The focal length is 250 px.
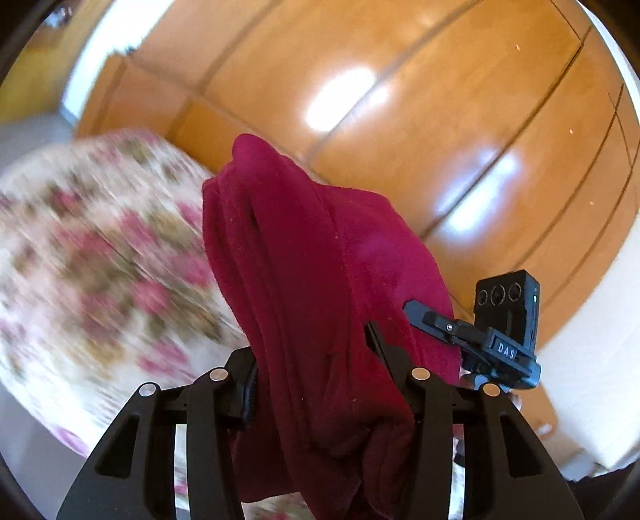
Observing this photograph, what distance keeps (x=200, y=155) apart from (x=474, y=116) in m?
0.776

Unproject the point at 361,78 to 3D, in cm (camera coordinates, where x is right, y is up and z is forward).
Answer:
(10.0, 47.7, 47.5)

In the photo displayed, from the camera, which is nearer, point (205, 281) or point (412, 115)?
point (205, 281)

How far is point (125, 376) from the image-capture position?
153mm

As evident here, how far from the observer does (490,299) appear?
23.4 centimetres

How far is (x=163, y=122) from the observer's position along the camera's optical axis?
1.691 feet

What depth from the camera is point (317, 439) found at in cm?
6.7

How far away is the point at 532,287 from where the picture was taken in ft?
0.589

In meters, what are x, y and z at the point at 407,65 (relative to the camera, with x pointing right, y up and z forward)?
(0.221, 0.525, 0.441)

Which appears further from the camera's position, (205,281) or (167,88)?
(167,88)

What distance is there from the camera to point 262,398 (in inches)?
3.14

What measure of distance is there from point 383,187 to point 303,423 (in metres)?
0.635

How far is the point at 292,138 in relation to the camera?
0.565 meters

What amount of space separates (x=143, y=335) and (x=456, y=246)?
793mm

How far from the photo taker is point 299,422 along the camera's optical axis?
71 mm

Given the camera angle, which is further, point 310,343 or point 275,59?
point 275,59

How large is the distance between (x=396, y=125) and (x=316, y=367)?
2.087ft

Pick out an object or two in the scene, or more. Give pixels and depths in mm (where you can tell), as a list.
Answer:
- floral bedspread [92, 256]
- dark red garment [320, 280]: 92 mm
